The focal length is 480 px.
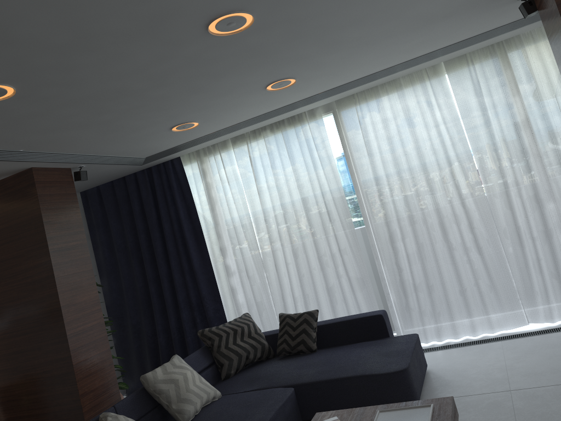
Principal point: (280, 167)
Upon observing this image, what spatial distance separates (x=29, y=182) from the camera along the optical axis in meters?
4.34

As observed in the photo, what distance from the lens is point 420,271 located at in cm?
471

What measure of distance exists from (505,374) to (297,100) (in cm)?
279

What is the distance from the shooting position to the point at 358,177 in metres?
4.92

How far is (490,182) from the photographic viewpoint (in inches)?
176

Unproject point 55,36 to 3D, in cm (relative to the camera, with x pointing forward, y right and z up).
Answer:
(221, -103, 60)

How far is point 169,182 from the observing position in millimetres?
5785

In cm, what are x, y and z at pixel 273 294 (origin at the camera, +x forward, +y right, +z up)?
(530, -7, -139)

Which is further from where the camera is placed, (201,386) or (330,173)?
(330,173)

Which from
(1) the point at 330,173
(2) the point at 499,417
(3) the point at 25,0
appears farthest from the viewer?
(1) the point at 330,173

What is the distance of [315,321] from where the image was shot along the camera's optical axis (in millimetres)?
4389

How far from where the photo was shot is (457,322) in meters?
4.55

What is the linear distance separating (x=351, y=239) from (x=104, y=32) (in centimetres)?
341

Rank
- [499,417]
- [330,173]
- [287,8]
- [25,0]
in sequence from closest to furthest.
[25,0]
[287,8]
[499,417]
[330,173]

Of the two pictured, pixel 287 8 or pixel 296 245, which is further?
pixel 296 245

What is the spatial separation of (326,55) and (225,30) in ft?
3.51

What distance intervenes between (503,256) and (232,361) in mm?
2617

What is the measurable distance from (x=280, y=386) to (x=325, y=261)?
1635 mm

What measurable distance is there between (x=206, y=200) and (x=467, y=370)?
10.6ft

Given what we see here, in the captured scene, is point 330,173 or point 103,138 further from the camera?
point 330,173

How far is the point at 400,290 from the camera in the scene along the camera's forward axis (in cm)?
476

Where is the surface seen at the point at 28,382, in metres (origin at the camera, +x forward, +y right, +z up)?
(4.31, -2.24, -1.92)

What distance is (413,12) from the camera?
10.3 ft
